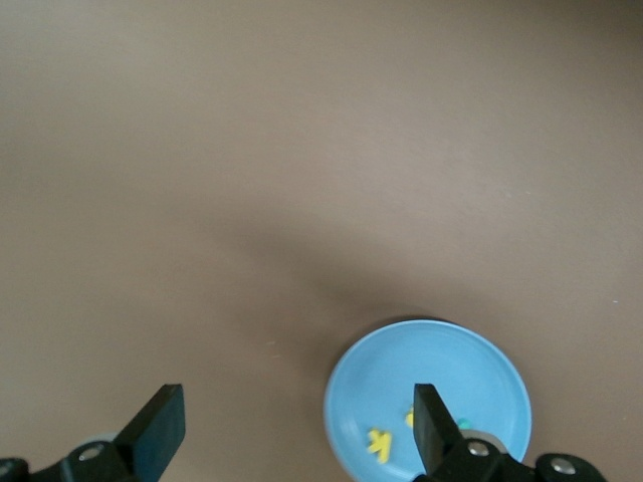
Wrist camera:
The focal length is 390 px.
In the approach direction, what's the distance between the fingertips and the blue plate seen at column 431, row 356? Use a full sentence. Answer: The axial distance from the jaws to the blue plate seen at column 431, row 356 is 22.2cm.
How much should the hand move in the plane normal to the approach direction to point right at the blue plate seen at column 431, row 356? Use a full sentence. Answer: In the tool frame, pointing the fingers straight at the blue plate seen at column 431, row 356 calls for a shift of 11.8cm right and 7.0cm down.
